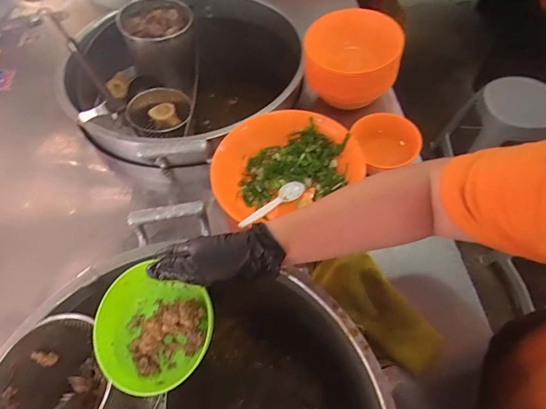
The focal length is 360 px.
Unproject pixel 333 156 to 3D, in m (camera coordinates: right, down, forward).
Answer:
(0.098, -0.077, 0.583)

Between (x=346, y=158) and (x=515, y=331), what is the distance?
1.070ft

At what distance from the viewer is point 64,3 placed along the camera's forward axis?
99.0cm

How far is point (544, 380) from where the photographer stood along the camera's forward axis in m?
0.282

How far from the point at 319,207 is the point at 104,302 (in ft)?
0.870

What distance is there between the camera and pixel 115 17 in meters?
0.744

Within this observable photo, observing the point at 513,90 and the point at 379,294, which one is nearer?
the point at 379,294

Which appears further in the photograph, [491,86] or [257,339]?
[491,86]

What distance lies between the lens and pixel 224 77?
1019 millimetres

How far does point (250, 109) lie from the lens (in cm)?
97.1

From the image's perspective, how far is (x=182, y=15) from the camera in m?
0.795

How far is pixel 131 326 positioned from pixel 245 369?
33.7 cm

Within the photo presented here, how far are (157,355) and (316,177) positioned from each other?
1.096 feet

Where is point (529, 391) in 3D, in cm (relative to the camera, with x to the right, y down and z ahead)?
(20.6, 15.0, 29.1)

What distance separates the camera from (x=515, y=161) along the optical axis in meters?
0.299

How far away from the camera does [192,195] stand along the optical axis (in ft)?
2.199

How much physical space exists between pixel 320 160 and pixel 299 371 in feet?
1.314

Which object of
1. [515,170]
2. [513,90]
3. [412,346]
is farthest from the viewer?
[513,90]

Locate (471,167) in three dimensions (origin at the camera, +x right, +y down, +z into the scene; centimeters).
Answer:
(18.2, -3.3, 33.1)

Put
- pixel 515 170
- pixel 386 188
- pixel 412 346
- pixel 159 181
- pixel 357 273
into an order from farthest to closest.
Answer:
pixel 159 181 > pixel 357 273 > pixel 412 346 > pixel 386 188 > pixel 515 170

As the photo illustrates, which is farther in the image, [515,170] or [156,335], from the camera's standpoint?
[156,335]

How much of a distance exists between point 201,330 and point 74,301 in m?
0.181

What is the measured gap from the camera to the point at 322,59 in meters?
0.680
